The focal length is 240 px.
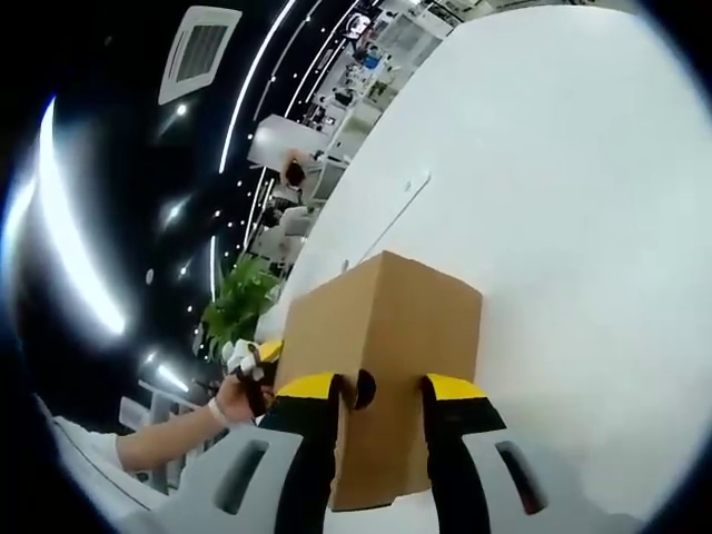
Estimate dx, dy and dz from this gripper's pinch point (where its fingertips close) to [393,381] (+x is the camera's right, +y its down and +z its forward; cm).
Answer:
(0.0, -0.1, -2.0)

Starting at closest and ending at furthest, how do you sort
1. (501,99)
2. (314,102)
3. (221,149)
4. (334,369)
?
(334,369)
(501,99)
(221,149)
(314,102)

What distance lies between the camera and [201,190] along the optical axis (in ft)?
10.773

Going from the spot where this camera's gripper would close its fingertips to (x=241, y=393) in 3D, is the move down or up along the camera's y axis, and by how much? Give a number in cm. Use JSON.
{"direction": "down", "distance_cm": 16.2}

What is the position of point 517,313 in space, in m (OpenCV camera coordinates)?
(0.101, 0.028, 0.136)

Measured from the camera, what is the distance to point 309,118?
448.1cm

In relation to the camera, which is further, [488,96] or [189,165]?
[189,165]

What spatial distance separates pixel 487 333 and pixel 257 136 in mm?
5751

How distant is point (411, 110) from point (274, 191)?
5.428m

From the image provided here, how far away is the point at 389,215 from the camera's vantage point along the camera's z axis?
1.225 feet

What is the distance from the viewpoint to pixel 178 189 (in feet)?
8.787

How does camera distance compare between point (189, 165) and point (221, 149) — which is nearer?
point (189, 165)

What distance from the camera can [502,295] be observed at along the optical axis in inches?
6.02

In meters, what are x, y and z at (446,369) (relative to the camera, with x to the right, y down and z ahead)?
(0.045, 0.058, 0.125)

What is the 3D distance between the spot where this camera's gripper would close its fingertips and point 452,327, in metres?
0.045

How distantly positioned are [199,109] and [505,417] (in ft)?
13.794

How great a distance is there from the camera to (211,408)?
1.008 ft

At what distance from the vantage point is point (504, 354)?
13.4 cm

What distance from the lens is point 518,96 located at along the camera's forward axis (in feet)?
0.558

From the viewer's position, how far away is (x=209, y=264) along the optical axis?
4269 mm

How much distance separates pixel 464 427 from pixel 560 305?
0.101 metres

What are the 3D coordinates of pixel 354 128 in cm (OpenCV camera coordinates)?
(-22.1, -200.1, 282.7)

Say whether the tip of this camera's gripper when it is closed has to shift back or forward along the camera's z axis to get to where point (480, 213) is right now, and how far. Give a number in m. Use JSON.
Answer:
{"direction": "forward", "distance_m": 0.069}

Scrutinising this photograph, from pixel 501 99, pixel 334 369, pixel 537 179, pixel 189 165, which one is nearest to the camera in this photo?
pixel 334 369

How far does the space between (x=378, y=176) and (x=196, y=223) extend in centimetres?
454.2

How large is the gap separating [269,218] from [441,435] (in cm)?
263.7

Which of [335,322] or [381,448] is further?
[335,322]
